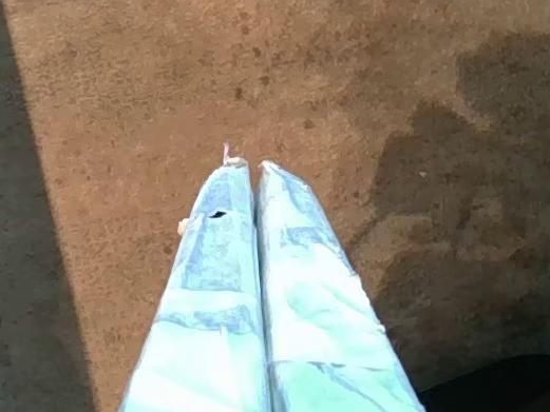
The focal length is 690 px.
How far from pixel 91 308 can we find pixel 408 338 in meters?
0.255

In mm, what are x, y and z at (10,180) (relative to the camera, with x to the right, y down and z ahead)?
(-200, -19, 494)

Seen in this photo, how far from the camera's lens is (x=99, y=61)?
1.559ft

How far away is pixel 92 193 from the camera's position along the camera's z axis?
504 millimetres

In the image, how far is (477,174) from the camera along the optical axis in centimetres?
52.5

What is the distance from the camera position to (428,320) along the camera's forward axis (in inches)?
22.00

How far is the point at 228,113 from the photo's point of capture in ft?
1.625

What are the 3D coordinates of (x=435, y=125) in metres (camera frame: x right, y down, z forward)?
(0.113, -0.057, 0.511)

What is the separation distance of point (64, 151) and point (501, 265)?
0.343 meters

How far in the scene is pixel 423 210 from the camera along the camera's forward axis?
0.531m

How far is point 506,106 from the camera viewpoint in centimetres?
51.2

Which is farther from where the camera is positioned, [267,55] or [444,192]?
[444,192]

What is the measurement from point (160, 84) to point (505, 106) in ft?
0.806

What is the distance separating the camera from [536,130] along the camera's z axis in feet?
1.701

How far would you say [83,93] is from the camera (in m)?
0.481

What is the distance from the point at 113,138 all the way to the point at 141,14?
91mm

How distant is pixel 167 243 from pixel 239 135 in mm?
101

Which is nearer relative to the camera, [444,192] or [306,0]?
[306,0]

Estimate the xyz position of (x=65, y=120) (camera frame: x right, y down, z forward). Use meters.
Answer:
(-0.153, -0.062, 0.485)

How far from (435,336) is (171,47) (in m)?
0.307
